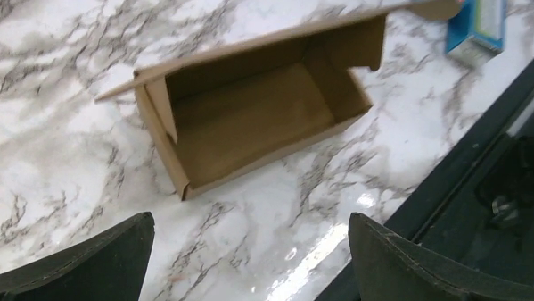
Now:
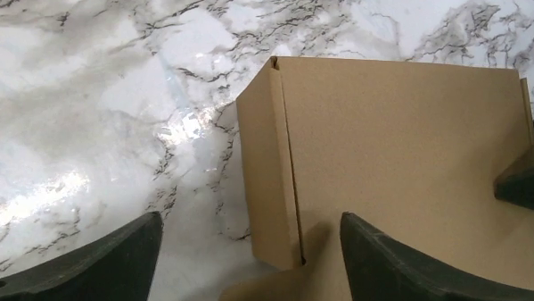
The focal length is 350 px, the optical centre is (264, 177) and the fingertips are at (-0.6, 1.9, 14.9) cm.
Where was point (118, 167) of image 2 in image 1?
[84, 164]
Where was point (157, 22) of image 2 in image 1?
[93, 77]
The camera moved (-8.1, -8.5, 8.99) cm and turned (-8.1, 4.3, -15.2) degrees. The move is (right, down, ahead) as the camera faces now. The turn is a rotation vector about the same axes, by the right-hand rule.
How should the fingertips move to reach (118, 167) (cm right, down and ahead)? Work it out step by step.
Match in image 1: (84, 164)
Lens distortion: small
Without the rotation = (84, 164) rotated by (8.1, -4.3, 15.2) degrees = (62, 59)
Shift in y = 59 - 167 = -108 px
Pixels from centre = 59 - 177 = -118 px
Depth = (focal length · move down - pixels from centre · move ahead) / shift = (350 · (-8.5) - (-118) · 8.99) / (-108) = (-2975 - (-1060.82)) / (-108) = -1914.18 / (-108) = 17.7 cm
Right of the camera = (x - centre x) · depth / focal length = (118 - 264) · 17.7 / 350 = -7.4 cm
Down from the camera = (y - centre y) · depth / focal length = (167 - 177) · 17.7 / 350 = -0.5 cm
Offset = (right, down, depth) - fingertips = (-7.4, -0.5, 17.7) - (-0.6, 1.9, 14.9) = (-6.8, -2.4, 2.8) cm
Is that point where the fingertips would close? no
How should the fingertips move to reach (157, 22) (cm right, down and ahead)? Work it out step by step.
Match in image 1: (93, 77)
Lens distortion: small
Without the rotation = (93, 77) rotated by (8.1, -4.3, 15.2) degrees = (90, -34)
Shift in x = 90 - 157 = -67 px
Pixels from centre = 90 - 264 = -174 px
Depth = (focal length · move right - pixels from centre · move ahead) / shift = (350 · (-8.1) - (-174) · 8.99) / (-67) = (-2835 - (-1564.26)) / (-67) = -1270.74 / (-67) = 19.0 cm
Right of the camera = (x - centre x) · depth / focal length = (157 - 264) · 19.0 / 350 = -5.8 cm
Down from the camera = (y - centre y) · depth / focal length = (22 - 177) · 19.0 / 350 = -8.4 cm
Offset = (right, down, depth) - fingertips = (-5.8, -8.4, 19.0) - (-0.6, 1.9, 14.9) = (-5.2, -10.3, 4.1) cm
Is that point where the fingertips would close? no
